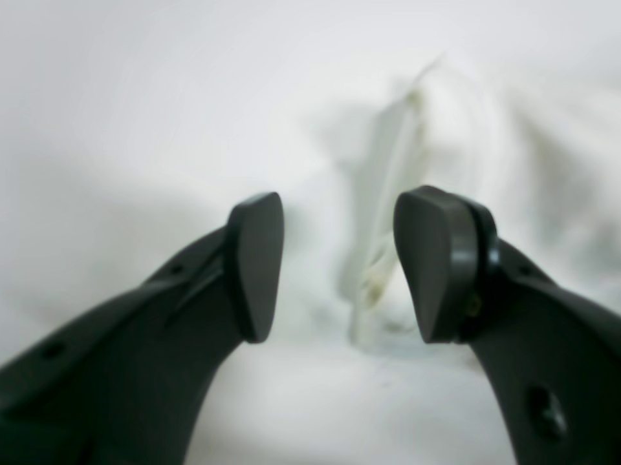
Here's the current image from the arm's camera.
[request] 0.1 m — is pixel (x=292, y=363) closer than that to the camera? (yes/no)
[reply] No.
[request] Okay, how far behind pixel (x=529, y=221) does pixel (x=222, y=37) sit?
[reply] 0.076 m farther.
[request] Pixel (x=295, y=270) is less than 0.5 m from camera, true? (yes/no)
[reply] Yes.
